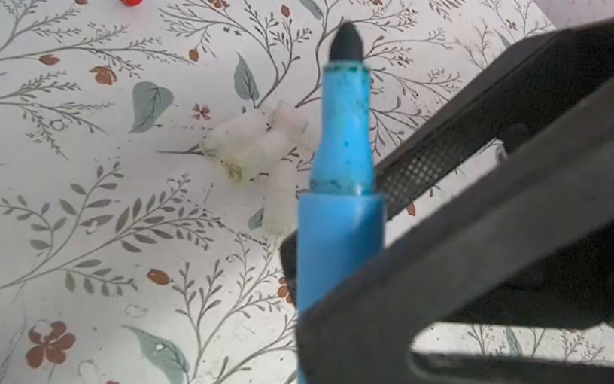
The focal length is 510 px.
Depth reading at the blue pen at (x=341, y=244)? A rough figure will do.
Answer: 8 centimetres
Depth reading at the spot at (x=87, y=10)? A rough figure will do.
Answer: 28 centimetres
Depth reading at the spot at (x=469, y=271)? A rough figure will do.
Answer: 6 centimetres
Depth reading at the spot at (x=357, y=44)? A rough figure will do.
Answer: 9 centimetres
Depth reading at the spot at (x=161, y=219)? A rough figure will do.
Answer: 24 centimetres
